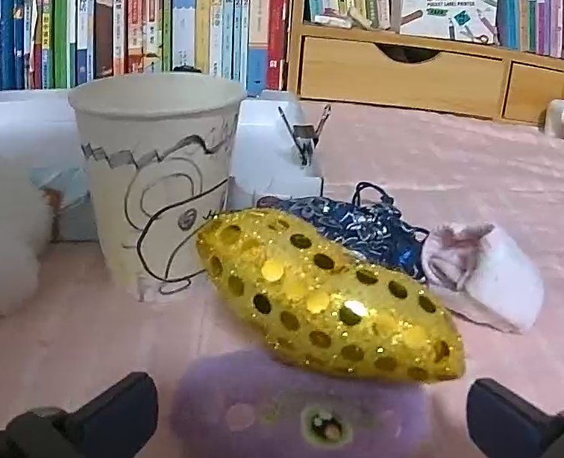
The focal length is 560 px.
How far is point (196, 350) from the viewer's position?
21.6cm

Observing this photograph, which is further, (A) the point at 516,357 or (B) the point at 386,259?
(B) the point at 386,259

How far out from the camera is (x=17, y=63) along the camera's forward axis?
59.2 cm

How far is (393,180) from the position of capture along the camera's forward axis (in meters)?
0.404

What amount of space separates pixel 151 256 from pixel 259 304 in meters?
0.101

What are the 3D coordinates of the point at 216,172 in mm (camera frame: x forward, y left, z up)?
(231, 27, 24)

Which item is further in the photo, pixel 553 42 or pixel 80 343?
pixel 553 42

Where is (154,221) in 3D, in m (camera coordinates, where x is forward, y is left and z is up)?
(0.224, 0.052, 0.003)

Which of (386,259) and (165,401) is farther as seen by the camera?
(386,259)

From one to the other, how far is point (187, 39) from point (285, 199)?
43.0cm

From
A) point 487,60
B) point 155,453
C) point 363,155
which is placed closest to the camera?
point 155,453

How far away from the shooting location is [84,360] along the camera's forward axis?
205 mm

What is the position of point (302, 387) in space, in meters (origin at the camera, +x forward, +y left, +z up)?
(0.154, -0.006, -0.045)

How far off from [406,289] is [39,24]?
23.54 inches

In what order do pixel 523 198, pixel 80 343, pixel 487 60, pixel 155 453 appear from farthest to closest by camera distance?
1. pixel 487 60
2. pixel 523 198
3. pixel 80 343
4. pixel 155 453

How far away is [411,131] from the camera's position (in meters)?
0.527

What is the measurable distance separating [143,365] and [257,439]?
0.263 ft

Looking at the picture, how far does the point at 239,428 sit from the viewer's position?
14.3 centimetres

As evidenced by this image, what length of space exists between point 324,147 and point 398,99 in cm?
18.9

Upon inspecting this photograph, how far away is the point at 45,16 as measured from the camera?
58.0 cm

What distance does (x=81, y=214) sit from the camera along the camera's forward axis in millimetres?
272

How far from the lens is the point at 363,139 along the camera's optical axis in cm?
49.6

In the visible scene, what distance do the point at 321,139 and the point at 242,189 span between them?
0.615 ft
